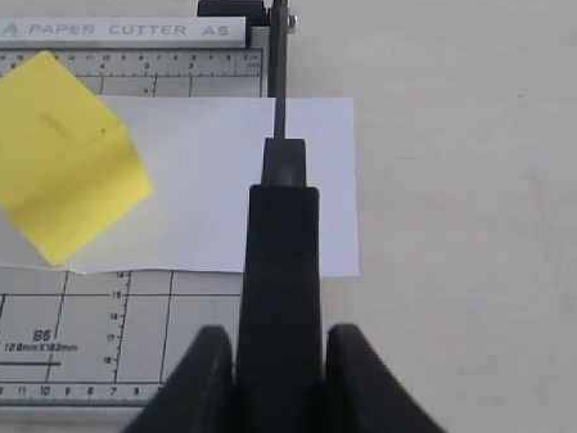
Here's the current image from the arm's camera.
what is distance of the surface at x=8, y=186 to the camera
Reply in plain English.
The picture puts the surface at x=8, y=186 at a depth of 25.4cm.
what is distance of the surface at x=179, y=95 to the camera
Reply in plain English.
The picture puts the surface at x=179, y=95 at a depth of 34.9cm.
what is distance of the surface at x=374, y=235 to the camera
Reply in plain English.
The picture puts the surface at x=374, y=235 at a depth of 35.1cm.
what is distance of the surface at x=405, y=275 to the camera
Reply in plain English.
The picture puts the surface at x=405, y=275 at a depth of 34.1cm.
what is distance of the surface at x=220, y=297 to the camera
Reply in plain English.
The picture puts the surface at x=220, y=297 at a depth of 29.3cm.
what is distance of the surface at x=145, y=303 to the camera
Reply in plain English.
The picture puts the surface at x=145, y=303 at a depth of 29.3cm.
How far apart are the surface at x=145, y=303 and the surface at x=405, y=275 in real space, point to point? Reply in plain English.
The Euclidean distance from the surface at x=145, y=303 to the surface at x=405, y=275 measures 13.7cm.
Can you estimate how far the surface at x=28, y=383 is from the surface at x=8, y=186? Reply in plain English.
A straight line from the surface at x=8, y=186 to the surface at x=28, y=383 would be 8.8cm long.
